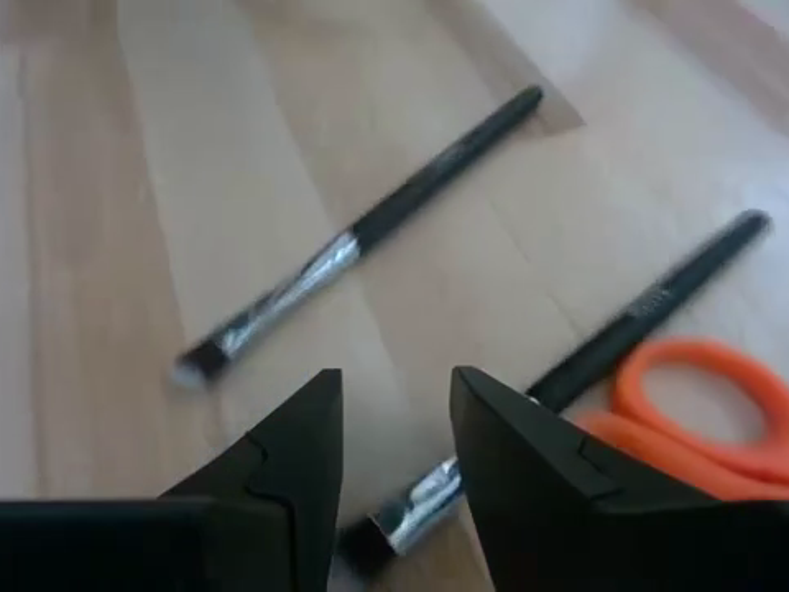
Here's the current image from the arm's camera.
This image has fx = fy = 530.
**Question:** Is the orange-handled scissors at (724, 428) left or right of the robot hand?
**Answer:** right

**Question:** So if I just push forward from here, do I pass within 0.77 inches of the thin dark-handled brush at (600, 354)?
**Answer:** no

**Question:** How far must the end effector move forward until its tips are level with the thin dark-handled brush at (600, 354)?
**Answer:** 0.4 inches

